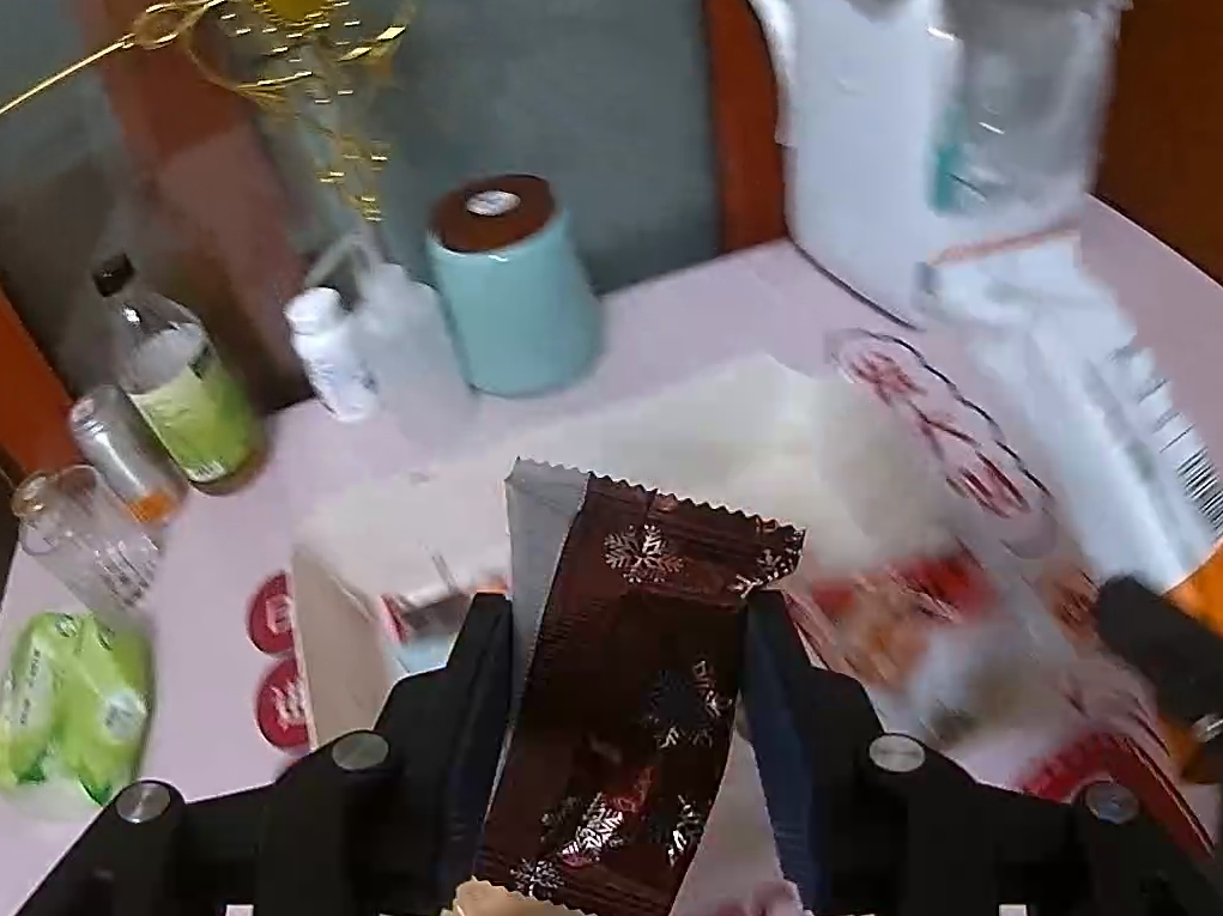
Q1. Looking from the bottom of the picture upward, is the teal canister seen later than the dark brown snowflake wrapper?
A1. Yes.

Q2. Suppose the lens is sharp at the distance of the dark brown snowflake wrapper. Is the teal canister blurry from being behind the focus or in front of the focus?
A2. Behind the focus.

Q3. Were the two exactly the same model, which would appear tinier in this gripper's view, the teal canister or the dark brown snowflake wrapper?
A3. The teal canister.

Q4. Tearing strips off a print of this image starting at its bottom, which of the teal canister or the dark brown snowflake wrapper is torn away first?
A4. The dark brown snowflake wrapper.

